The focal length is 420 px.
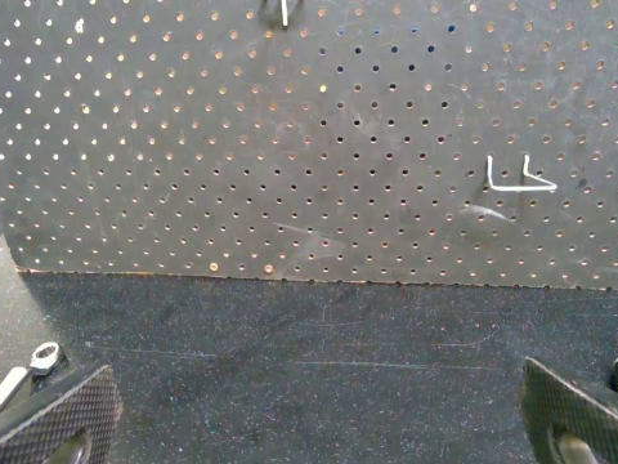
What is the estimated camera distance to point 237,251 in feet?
1.258

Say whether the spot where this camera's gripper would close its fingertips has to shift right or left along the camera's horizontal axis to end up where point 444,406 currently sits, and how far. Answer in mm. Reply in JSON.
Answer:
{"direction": "right", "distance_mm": 86}

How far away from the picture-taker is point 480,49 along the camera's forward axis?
0.959 ft

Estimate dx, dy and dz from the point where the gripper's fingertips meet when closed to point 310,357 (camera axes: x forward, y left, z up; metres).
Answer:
(0.209, -0.001, -0.056)

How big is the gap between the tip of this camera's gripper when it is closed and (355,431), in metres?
0.180

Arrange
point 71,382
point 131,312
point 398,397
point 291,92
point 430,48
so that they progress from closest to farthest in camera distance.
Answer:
point 71,382 < point 398,397 < point 430,48 < point 291,92 < point 131,312

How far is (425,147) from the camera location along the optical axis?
0.325 m

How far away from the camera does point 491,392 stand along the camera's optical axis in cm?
27.3

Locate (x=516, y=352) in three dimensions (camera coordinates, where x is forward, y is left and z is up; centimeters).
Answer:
(30.2, -15.1, -8.8)

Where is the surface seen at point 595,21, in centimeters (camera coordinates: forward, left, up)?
(27.9, -19.3, 14.2)

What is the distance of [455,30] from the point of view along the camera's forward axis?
0.289 m

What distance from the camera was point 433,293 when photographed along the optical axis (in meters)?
0.367

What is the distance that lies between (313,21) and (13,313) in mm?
349

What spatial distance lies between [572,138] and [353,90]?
16.8 centimetres

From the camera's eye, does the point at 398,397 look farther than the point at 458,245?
No

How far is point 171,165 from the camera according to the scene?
0.353 metres

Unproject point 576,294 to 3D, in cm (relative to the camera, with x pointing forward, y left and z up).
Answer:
(35.8, -23.1, -5.4)

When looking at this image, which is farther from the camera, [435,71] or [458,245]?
[458,245]

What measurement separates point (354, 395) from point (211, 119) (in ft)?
0.762

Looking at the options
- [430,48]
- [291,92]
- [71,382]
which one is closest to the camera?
[71,382]

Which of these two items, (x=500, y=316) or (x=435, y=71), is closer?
(x=435, y=71)

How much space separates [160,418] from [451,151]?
28.1 cm

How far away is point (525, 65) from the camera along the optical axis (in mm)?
294

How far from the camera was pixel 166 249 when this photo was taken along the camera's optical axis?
39.0 cm

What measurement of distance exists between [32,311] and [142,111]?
0.201 m

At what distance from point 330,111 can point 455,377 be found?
213mm

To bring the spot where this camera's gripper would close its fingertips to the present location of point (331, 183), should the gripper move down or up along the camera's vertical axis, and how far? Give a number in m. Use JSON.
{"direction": "up", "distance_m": 0.076}
